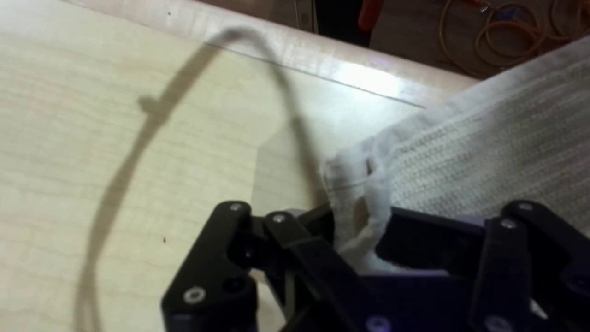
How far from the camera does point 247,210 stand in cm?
12.7

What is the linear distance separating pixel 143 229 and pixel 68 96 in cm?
8.3

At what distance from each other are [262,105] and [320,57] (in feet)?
0.122

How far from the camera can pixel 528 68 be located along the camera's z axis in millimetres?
153

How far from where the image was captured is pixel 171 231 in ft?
0.546

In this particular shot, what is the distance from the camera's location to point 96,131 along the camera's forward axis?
0.176 metres

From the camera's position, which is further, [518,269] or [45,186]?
[45,186]

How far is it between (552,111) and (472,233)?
0.078 m

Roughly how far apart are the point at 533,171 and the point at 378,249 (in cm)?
7.9

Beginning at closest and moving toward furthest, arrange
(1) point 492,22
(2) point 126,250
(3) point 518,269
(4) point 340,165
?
(3) point 518,269, (4) point 340,165, (2) point 126,250, (1) point 492,22

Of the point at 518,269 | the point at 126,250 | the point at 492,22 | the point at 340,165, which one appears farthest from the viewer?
the point at 492,22

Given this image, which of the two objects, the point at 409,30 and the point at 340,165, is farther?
the point at 409,30

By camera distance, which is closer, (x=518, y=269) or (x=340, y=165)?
(x=518, y=269)

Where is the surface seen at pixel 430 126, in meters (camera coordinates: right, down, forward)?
(0.061, -0.019, 0.154)

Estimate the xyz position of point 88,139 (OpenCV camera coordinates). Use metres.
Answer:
(-0.108, -0.014, 0.176)

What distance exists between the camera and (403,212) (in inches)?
5.07

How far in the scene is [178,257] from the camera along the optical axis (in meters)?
0.165

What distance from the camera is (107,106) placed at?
6.96 inches

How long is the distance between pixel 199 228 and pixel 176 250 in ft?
0.051

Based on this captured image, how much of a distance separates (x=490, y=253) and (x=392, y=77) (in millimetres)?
96

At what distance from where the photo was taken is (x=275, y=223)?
120 mm

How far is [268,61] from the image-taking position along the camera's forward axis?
0.169 m

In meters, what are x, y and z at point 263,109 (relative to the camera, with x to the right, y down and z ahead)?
(-0.016, -0.029, 0.167)
